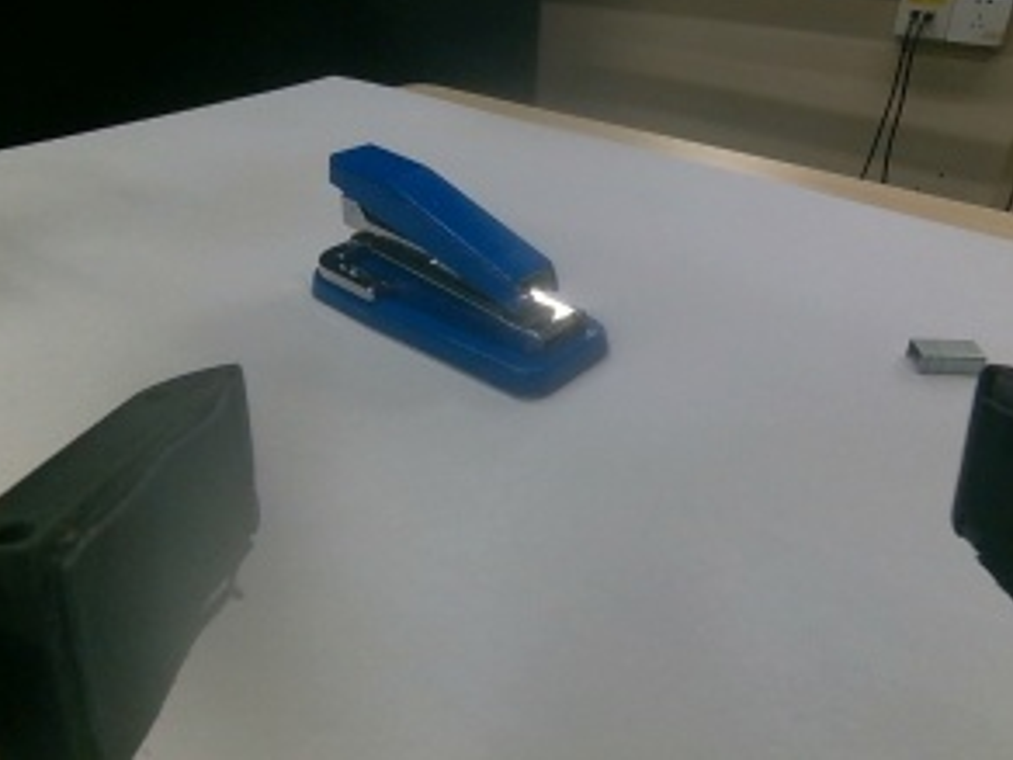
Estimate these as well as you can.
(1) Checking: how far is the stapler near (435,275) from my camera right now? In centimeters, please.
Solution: 29.8 centimeters
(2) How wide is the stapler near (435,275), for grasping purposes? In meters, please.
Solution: 0.057 meters
